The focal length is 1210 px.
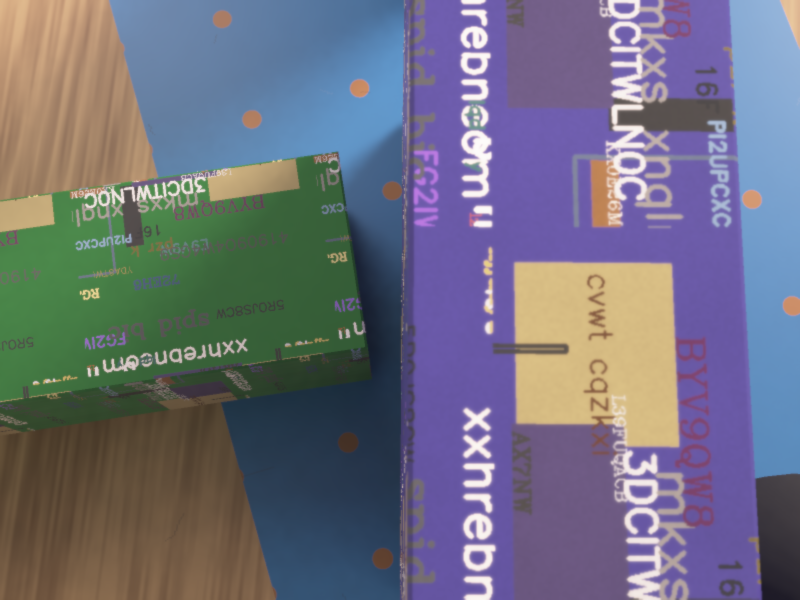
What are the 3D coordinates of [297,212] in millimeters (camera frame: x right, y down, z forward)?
(-35, -30, 413)

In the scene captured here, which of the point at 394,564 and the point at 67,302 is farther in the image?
the point at 394,564

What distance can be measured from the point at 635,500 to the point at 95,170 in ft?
1.192

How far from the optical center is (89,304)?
40.6 centimetres

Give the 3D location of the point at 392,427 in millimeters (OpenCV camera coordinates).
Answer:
(-3, 50, 471)

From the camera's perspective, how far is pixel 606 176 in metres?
0.186

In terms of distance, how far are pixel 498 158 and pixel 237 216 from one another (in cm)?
23.7

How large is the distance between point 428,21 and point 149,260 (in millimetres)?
238

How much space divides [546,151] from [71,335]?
257 millimetres

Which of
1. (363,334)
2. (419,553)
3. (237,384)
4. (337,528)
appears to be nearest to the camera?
(419,553)

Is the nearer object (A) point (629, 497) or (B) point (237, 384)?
(A) point (629, 497)

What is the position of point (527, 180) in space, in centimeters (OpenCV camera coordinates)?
(2.0, -1.8, 18.5)

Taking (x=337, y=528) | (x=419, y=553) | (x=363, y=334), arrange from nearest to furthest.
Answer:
1. (x=419, y=553)
2. (x=363, y=334)
3. (x=337, y=528)

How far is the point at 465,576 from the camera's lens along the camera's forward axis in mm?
173

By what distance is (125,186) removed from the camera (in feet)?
1.359

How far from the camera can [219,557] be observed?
1.511ft

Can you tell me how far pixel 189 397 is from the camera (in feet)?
1.467

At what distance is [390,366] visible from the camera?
0.475 meters

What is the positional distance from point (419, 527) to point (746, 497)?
0.048m

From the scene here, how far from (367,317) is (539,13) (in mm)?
295

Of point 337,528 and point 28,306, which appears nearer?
point 28,306

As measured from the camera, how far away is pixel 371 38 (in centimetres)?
50.4

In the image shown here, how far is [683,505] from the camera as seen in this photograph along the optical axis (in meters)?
0.176
